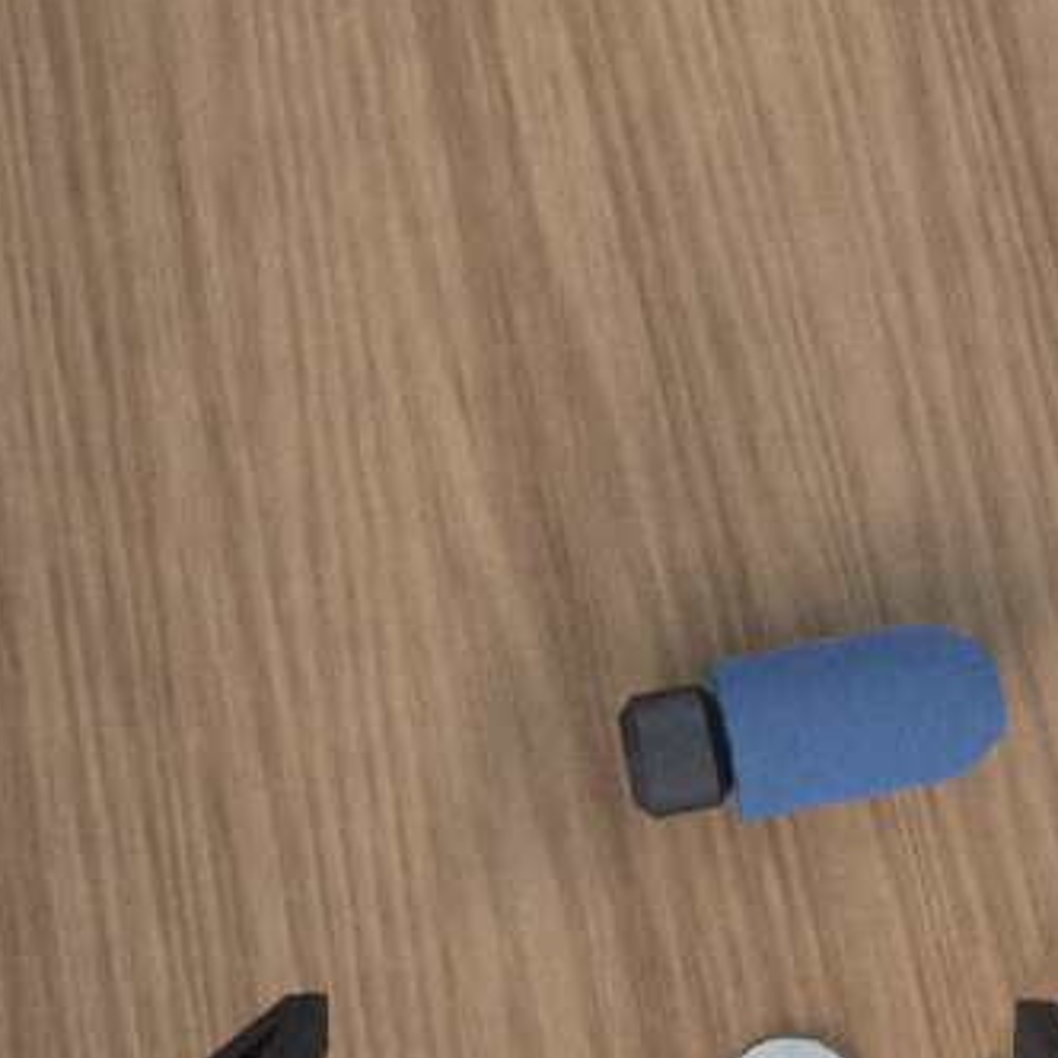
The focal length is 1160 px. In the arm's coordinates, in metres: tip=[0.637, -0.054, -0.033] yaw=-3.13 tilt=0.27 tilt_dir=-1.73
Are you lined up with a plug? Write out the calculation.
Plug: pixel (817, 724)
Spot straight below the gripper: (660, 969)
Offset right in the picture ≈ 0.019 m
Offset up in the picture ≈ 0.036 m
Picture right, in the arm's axes = (cos(yaw), sin(yaw)) = (cos(-3.13), sin(-3.13)) = (-1.000, -0.012)
Picture up, in the arm's axes = (-sin(yaw), cos(yaw)) = (0.012, -1.000)
Move = offset right × picture right + offset up × picture up = 0.019 × (-1.000, -0.012) + 0.036 × (0.012, -1.000) = (-0.019, -0.036) m
New position = tip + move = (0.637, -0.054) + (-0.019, -0.036) = (0.618, -0.090) m
Length of the move = √((-0.019)² + (-0.036)²) = 0.041 m
Lined up (within 0.02 m)? 0.041 ≥ 0.02, so no
